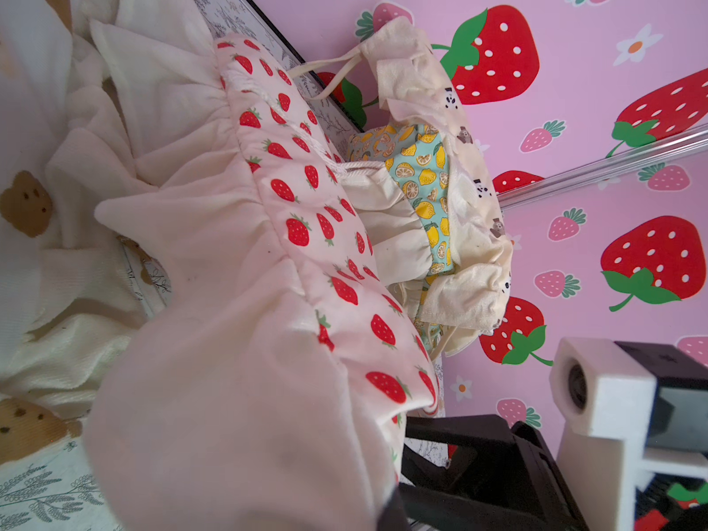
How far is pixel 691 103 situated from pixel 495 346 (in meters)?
0.600

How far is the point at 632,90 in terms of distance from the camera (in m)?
0.545

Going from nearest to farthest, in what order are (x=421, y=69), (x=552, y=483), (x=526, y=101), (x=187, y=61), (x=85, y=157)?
(x=552, y=483)
(x=85, y=157)
(x=187, y=61)
(x=421, y=69)
(x=526, y=101)

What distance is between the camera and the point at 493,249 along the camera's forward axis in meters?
0.353

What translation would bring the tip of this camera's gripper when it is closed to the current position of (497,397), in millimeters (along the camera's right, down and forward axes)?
(354, 255, 620)

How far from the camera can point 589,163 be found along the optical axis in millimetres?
700

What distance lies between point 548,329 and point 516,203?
32.9cm

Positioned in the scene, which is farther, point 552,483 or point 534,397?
point 534,397

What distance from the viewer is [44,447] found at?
0.179m

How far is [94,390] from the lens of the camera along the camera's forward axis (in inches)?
8.85

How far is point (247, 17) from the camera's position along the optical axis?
44.7 cm

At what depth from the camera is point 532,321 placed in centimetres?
71.2

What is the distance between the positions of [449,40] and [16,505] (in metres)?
0.704

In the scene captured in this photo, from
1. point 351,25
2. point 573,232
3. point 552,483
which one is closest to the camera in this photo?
point 552,483

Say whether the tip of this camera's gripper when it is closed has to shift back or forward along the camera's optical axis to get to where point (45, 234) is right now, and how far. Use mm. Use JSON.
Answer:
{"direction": "forward", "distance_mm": 98}

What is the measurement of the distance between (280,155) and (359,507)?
0.195 m

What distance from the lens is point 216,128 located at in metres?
0.207

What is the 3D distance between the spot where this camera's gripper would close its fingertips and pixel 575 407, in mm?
94

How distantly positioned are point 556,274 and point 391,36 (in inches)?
24.26

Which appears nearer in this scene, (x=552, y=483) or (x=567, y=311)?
(x=552, y=483)

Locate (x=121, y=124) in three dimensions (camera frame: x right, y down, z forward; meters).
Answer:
(-0.169, -0.097, 0.227)

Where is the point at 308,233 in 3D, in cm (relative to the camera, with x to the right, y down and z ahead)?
(-2.5, -1.6, 16.6)

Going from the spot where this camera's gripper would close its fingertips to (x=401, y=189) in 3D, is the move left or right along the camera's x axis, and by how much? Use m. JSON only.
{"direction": "right", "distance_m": 0.046}

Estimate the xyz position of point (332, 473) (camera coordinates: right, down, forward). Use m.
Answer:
(-0.006, 0.055, 0.083)

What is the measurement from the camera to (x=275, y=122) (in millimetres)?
234

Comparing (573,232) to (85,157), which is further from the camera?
(573,232)
